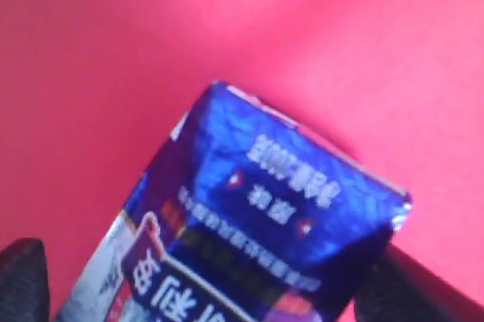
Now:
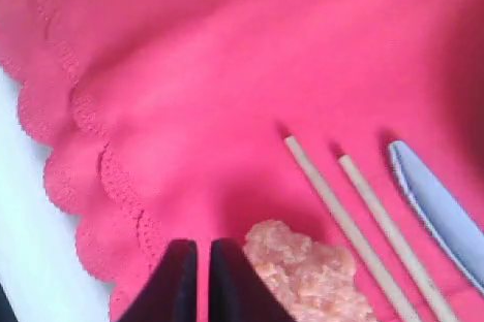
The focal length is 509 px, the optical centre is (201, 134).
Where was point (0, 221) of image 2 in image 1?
out of view
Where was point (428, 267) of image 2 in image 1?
out of view
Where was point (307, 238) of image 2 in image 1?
out of view
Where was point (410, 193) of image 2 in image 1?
out of view
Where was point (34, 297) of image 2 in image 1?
out of view
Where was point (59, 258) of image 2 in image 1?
out of view
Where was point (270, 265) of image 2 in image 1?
out of view
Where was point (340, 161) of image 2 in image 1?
out of view
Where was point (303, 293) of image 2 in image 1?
out of view
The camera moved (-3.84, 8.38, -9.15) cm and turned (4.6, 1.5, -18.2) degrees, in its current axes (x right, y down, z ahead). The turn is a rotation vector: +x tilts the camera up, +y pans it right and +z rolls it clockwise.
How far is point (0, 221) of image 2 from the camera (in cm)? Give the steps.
Match in image 1: out of view, so can't triangulate
Estimated depth ~ 25.5 cm
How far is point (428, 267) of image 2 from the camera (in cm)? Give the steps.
Match in image 1: out of view, so can't triangulate
Estimated depth ~ 21.3 cm
